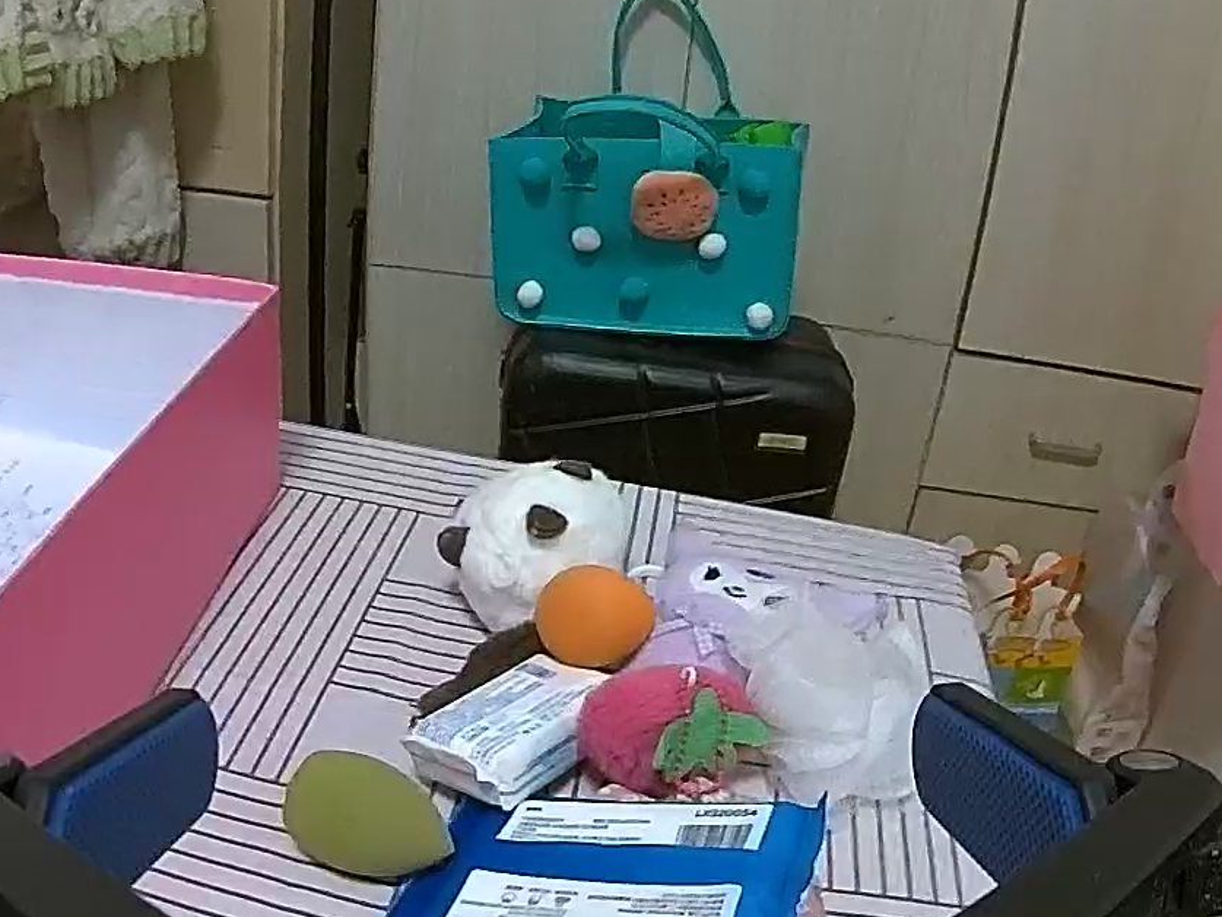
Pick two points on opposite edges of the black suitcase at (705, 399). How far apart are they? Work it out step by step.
Actual size ~ 35.6 cm
Edges: (501, 363), (853, 425)
Size in the image = sqrt((853 - 501)**2 + (425 - 363)**2) = 357 px
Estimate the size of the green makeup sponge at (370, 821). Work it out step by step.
Actual size ~ 5.8 cm
Edges: (285, 790), (453, 851)
Size in the image = sqrt((453 - 285)**2 + (851 - 790)**2) = 179 px
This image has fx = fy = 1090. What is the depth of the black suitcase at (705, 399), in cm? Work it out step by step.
Depth = focal length * actual size / size in the image = 1090 * 35.6 / 357 = 108.7 cm
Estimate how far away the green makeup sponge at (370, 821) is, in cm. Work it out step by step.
Depth = focal length * actual size / size in the image = 1090 * 5.8 / 179 = 35.3 cm
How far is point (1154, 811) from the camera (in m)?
0.075
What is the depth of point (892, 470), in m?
1.316
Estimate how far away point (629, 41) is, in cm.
111.8
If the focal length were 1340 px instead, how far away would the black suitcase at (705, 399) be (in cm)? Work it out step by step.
Depth = focal length * actual size / size in the image = 1340 * 35.6 / 357 = 133.6 cm
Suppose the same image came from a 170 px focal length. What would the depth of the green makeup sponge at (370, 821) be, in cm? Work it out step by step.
Depth = focal length * actual size / size in the image = 170 * 5.8 / 179 = 5.5 cm
